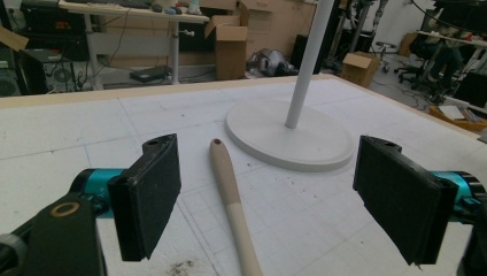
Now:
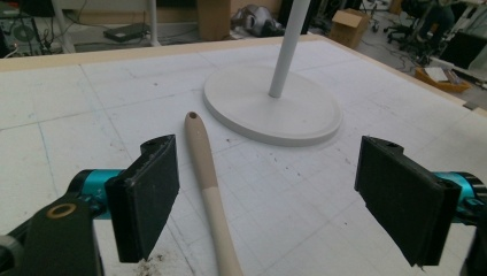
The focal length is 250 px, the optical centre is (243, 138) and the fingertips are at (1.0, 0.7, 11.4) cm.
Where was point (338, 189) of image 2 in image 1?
[353, 210]
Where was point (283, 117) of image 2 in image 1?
[298, 145]
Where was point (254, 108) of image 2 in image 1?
[272, 137]
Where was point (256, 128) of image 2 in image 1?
[274, 154]
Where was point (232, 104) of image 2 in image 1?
[252, 133]
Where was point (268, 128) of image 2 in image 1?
[285, 154]
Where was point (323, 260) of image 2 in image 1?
[341, 274]
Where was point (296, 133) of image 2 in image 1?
[312, 160]
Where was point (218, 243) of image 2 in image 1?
[241, 253]
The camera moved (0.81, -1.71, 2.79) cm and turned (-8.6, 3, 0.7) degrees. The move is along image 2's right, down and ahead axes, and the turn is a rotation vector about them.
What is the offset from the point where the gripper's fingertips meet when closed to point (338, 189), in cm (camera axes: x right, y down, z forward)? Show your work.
Match in image 1: (353, 210)
Lens distortion: small
Corrected for the turn = (353, 210) rotated by (8.6, -3, -0.7) degrees = (335, 169)
Disparity in y = 169 − 189 = -20 px
Pixels from centre = 169 − 138 = 31 px
Depth = (focal length × move down − pixels from centre × move ahead) / disparity = (250 × (-1.71) − 31 × 2.79) / (-20) = (-427.5 − 86.49) / (-20) = -513.99 / (-20) = 25.7 cm
Right of the camera = (x − centre x) × depth / focal length = (338 − 243) × 25.7 / 250 = 9.8 cm
Down from the camera = (y − centre y) × depth / focal length = (189 − 138) × 25.7 / 250 = 5.2 cm
From the fingertips = (right, down, depth) − fingertips = (9.8, 5.2, 25.7) − (1.0, 0.7, 11.4) = (8.8, 4.5, 14.3) cm
Between the fingers? no
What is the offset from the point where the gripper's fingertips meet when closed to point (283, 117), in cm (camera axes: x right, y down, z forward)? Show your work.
Match in image 1: (298, 145)
Lens distortion: small
Corrected for the turn = (298, 145) rotated by (8.6, -3, -0.7) degrees = (285, 107)
Disparity in y = 107 − 117 = -10 px
Pixels from centre = 107 − 138 = -31 px
Depth = (focal length × move down − pixels from centre × move ahead) / disparity = (250 × (-1.71) − (-31) × 2.79) / (-10) = (-427.5 − (-86.49)) / (-10) = -341.01 / (-10) = 34.1 cm
Right of the camera = (x − centre x) × depth / focal length = (283 − 243) × 34.1 / 250 = 5.5 cm
Down from the camera = (y − centre y) × depth / focal length = (117 − 138) × 34.1 / 250 = -2.9 cm
From the fingertips = (right, down, depth) − fingertips = (5.5, -2.9, 34.1) − (1.0, 0.7, 11.4) = (4.5, -3.6, 22.7) cm
Between the fingers? no
